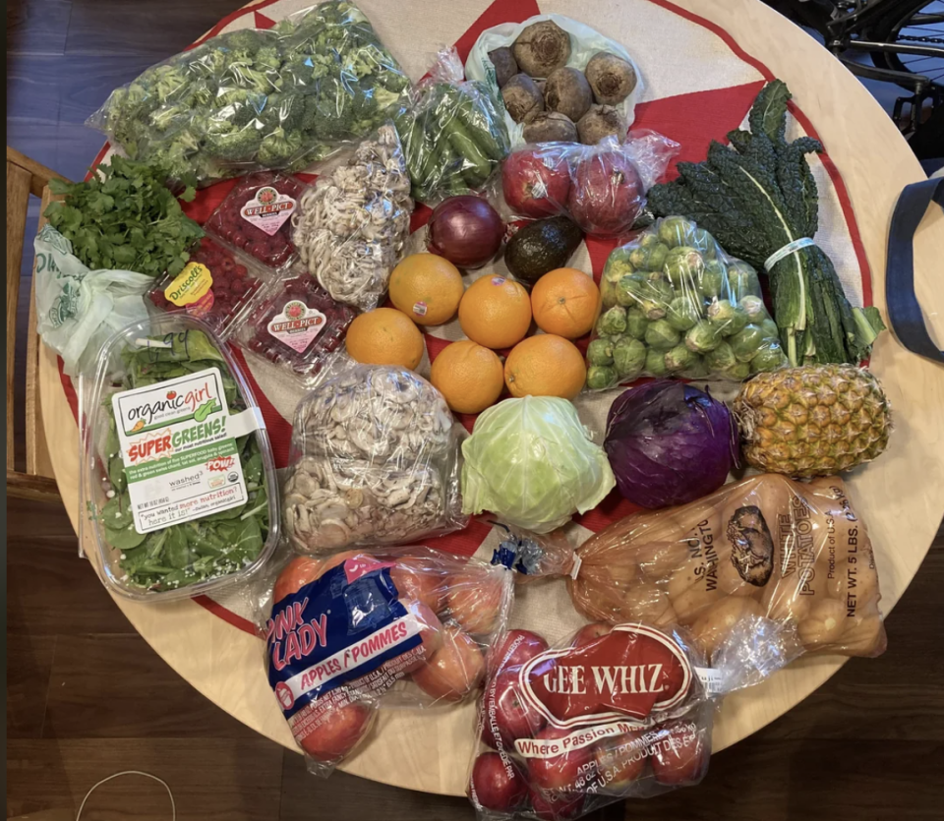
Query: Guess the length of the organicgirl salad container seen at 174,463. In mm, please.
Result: 281 millimetres
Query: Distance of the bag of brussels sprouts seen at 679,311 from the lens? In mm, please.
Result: 1019 millimetres
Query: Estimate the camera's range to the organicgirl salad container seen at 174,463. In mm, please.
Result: 992 millimetres
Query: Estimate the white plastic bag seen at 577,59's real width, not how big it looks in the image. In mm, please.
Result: 199 millimetres
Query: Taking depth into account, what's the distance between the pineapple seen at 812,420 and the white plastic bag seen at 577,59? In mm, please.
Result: 519 millimetres
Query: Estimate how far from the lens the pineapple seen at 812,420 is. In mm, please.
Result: 972 millimetres
